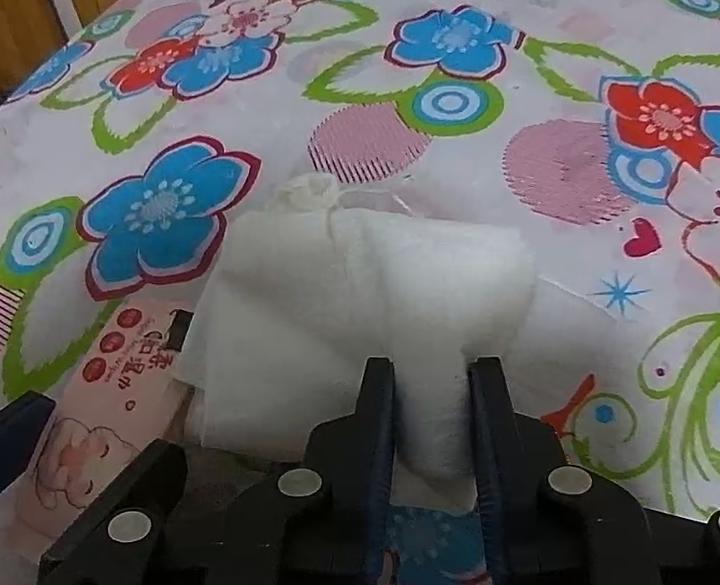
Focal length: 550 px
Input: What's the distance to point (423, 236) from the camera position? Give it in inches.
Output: About 5.1 in.
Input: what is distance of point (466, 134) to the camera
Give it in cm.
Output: About 22.5 cm.
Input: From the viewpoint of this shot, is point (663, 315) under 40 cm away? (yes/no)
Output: Yes.
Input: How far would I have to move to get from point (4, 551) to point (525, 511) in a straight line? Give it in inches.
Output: About 6.6 in.
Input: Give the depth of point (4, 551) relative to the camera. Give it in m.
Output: About 0.142 m.
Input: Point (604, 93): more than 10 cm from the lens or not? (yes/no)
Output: Yes.
